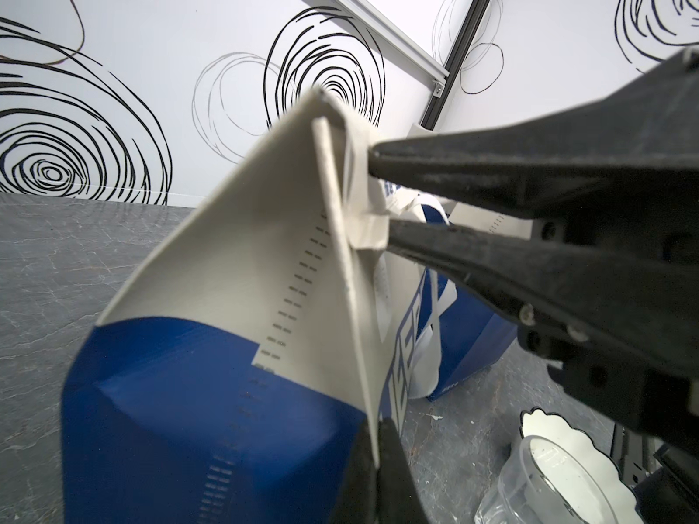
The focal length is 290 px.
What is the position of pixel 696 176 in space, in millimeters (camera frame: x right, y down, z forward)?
(75, -17, 57)

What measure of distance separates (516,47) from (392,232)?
0.89m

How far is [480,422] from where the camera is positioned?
0.38 meters

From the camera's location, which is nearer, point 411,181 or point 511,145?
point 511,145

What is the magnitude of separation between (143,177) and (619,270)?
653 millimetres

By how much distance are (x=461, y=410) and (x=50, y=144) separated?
26.62 inches

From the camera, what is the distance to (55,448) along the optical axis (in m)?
0.22

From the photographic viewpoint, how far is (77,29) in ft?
1.38

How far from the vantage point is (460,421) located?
1.204ft

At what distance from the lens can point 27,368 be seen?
259 millimetres

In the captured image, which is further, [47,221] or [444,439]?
[47,221]

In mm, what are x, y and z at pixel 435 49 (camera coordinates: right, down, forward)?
(228, -522, 754)

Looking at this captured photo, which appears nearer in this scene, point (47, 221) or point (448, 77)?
point (47, 221)

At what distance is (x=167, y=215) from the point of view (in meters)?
0.52

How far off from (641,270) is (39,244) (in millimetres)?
523

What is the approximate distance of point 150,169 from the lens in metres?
0.54

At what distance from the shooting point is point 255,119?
607 millimetres
